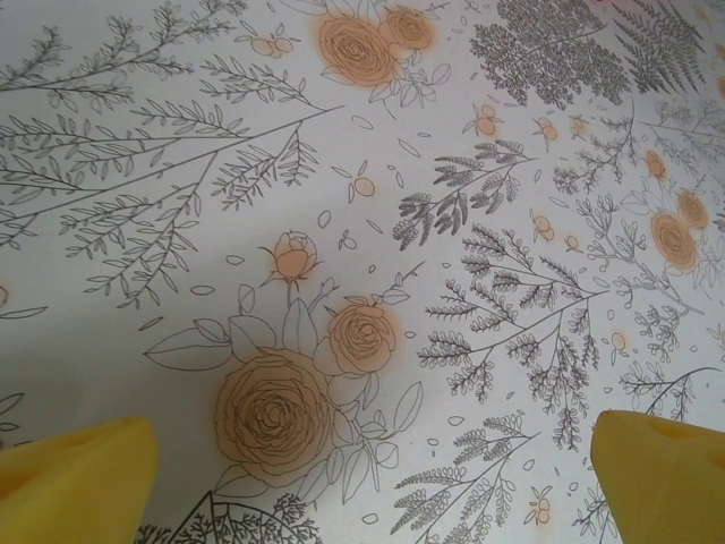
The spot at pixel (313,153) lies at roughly 18.5 centimetres from the camera.
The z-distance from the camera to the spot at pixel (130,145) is 15.5 centimetres.
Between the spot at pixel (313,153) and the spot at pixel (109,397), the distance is 11.6 centimetres.
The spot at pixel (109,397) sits 12.7 centimetres from the camera.
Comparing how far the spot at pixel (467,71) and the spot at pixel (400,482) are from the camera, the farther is the spot at pixel (467,71).
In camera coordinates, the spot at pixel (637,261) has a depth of 24.7 centimetres.
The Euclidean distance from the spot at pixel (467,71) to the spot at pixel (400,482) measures 21.1 centimetres.
